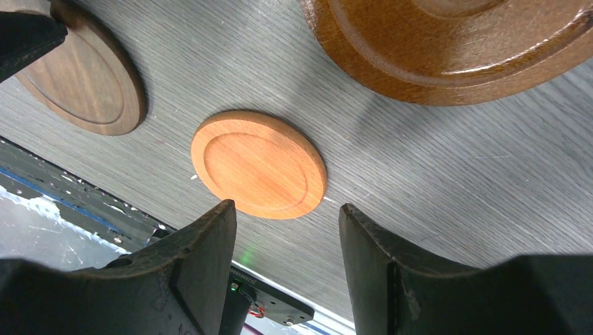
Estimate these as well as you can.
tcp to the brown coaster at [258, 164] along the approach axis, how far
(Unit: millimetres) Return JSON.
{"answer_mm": 41}
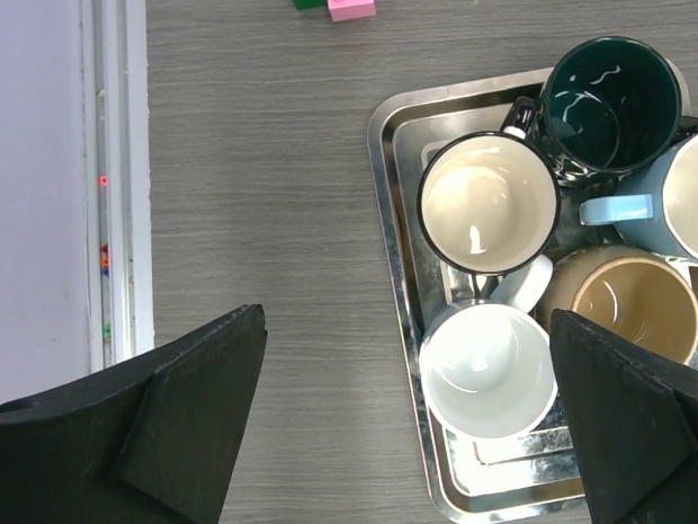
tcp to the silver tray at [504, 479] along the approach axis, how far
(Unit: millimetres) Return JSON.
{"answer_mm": 33}
